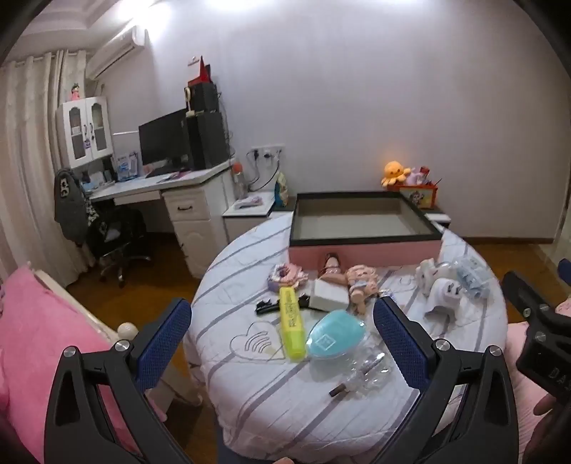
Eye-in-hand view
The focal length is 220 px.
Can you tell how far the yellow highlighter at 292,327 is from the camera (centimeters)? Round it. Roughly 25 centimeters.
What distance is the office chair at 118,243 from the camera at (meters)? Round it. Estimated at 1.44 meters.
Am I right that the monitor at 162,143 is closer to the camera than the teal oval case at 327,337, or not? No.
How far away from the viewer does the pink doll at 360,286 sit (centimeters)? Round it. 29 centimeters, roughly.
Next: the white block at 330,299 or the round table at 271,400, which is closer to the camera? The round table, it seems.
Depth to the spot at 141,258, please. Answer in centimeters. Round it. Around 172 centimeters.
